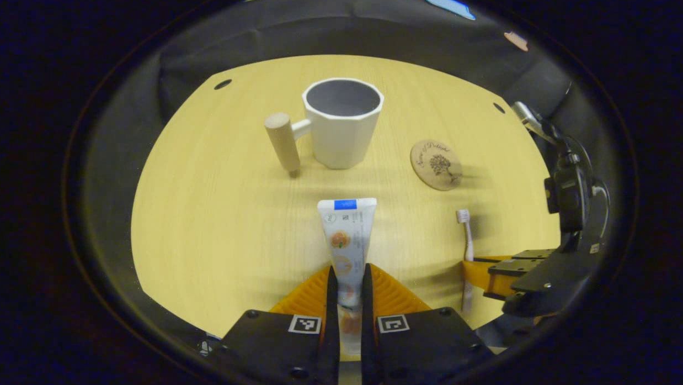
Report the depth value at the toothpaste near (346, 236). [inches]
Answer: Approx. 4.2in.
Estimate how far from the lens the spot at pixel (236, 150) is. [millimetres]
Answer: Approx. 242mm.
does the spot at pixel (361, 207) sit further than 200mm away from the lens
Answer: No.
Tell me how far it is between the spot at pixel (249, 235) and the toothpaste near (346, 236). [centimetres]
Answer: Approx. 15.0cm.
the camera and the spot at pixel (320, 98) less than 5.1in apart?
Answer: No.
